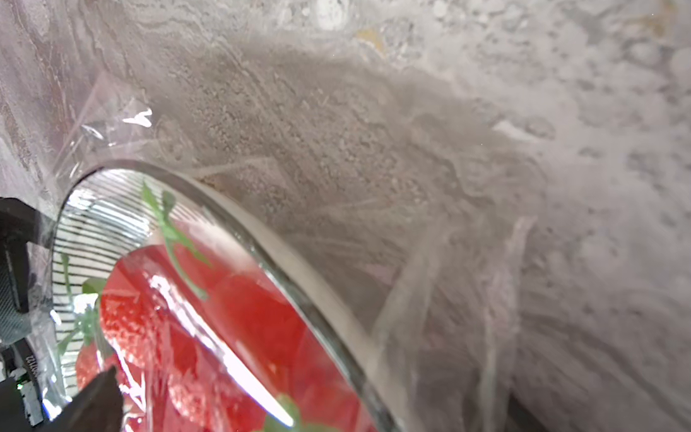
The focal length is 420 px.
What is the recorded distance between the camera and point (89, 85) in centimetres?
20.0

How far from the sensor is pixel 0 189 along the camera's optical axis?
355 mm

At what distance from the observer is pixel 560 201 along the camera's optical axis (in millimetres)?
90

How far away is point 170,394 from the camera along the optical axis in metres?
0.122

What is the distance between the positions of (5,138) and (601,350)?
40.9 centimetres

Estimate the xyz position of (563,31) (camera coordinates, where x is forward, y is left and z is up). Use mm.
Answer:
(81, -39, 32)

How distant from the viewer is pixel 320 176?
0.405 feet

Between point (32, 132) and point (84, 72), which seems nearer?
point (84, 72)

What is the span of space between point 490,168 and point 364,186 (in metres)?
0.033

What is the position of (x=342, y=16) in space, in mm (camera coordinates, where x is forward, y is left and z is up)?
(105, 1, 48)

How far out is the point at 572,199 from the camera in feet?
0.291

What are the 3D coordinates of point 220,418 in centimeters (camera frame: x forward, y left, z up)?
(11.0, 3.2, -4.7)

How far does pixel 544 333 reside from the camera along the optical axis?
0.327ft

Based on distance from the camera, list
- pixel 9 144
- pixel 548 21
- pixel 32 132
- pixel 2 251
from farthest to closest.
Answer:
pixel 9 144, pixel 32 132, pixel 2 251, pixel 548 21

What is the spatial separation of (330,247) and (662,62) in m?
0.084

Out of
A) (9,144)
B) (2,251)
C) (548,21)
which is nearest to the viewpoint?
(548,21)

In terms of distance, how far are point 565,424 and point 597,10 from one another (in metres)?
0.078

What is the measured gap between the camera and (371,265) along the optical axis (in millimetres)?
121

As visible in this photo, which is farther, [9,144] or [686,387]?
[9,144]

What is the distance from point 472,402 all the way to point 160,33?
0.152 meters

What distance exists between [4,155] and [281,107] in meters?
0.339

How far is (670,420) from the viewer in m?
0.091

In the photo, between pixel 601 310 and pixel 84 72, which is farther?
pixel 84 72
